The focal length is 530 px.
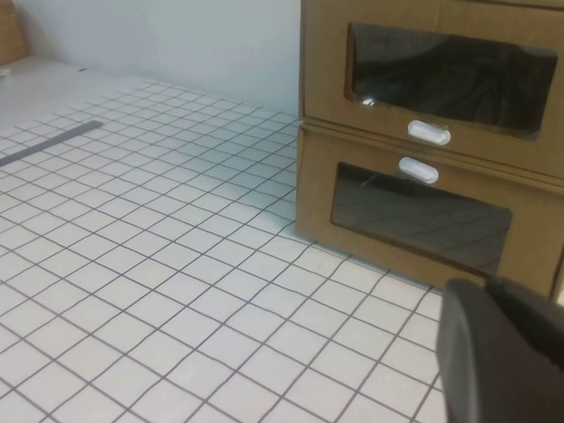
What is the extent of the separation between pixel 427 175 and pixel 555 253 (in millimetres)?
124

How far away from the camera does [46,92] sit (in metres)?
1.13

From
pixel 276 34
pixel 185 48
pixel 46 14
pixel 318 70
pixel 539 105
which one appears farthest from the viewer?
pixel 46 14

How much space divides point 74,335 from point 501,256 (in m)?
0.40

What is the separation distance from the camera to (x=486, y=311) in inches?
3.46

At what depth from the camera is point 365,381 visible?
1.457 feet

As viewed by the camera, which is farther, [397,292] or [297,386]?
[397,292]

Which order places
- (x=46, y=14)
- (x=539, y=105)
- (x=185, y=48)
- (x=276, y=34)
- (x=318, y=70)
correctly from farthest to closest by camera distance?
(x=46, y=14) → (x=185, y=48) → (x=276, y=34) → (x=318, y=70) → (x=539, y=105)

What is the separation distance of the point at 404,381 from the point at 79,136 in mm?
705

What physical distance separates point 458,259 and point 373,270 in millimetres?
94

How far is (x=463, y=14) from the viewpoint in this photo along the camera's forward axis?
1.348 feet

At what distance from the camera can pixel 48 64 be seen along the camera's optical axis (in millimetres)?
1323

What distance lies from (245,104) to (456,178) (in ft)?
2.08

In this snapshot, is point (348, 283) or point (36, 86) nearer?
point (348, 283)

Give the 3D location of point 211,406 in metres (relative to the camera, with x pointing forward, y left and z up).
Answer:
(0.423, 0.050, -0.150)

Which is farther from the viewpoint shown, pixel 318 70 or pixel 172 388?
pixel 318 70

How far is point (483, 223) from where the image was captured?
0.48 m

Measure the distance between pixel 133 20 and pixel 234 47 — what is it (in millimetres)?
271

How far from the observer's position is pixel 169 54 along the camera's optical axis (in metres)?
1.11

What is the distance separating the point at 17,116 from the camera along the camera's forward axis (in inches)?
39.76

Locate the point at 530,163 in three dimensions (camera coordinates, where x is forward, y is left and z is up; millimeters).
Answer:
(428, -204, 43)

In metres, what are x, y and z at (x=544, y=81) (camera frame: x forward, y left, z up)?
(0.396, -0.198, 0.100)

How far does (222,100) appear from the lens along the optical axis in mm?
1059
